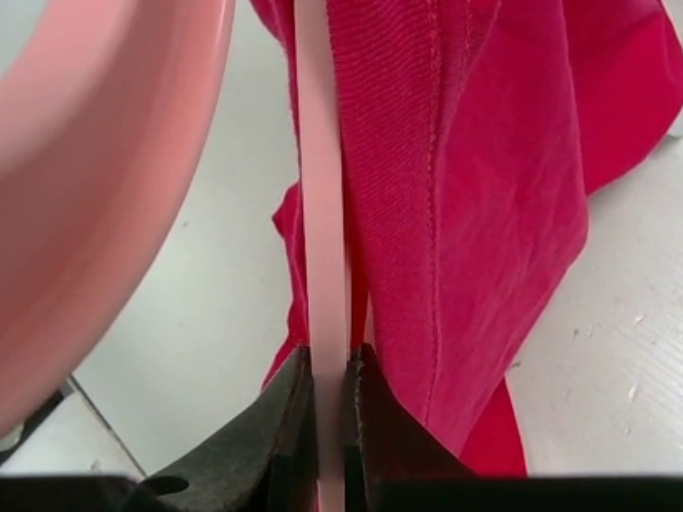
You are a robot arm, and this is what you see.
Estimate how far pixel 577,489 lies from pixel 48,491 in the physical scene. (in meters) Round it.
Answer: 0.03 meters
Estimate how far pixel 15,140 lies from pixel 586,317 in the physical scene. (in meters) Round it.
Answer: 0.30 meters
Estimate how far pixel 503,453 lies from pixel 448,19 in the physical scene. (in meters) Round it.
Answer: 0.24 meters
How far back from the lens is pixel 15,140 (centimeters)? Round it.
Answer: 7 centimeters
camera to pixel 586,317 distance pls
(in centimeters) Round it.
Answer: 32 centimeters
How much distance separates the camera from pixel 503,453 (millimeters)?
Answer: 301 millimeters
